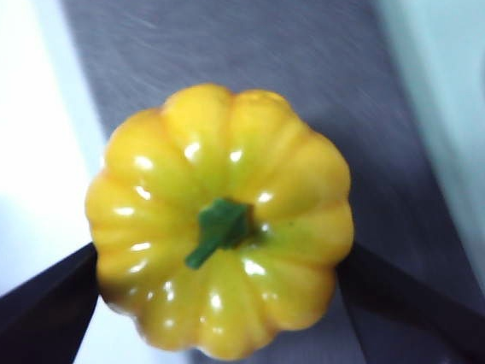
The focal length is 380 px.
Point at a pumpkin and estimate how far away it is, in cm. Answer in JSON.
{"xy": [222, 219], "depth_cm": 9.3}
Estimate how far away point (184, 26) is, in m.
0.208
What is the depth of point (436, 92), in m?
0.142
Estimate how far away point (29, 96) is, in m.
0.218
